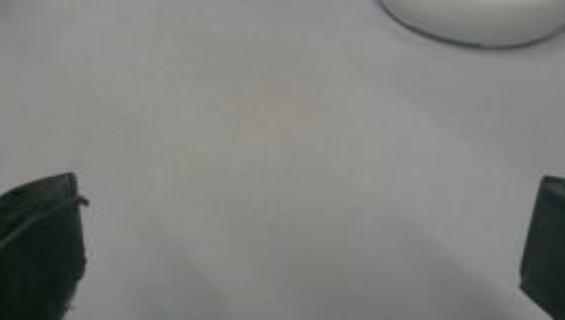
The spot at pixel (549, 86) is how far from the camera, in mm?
I'd estimate 238 millimeters.
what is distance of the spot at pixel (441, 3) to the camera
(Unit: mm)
I'd say 242 millimeters.
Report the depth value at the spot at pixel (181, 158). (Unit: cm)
Depth: 19.9 centimeters.
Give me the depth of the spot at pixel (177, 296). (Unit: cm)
The spot at pixel (177, 296) sits about 15.6 centimeters away.
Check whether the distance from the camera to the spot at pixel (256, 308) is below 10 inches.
yes
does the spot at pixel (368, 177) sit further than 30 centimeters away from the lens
no
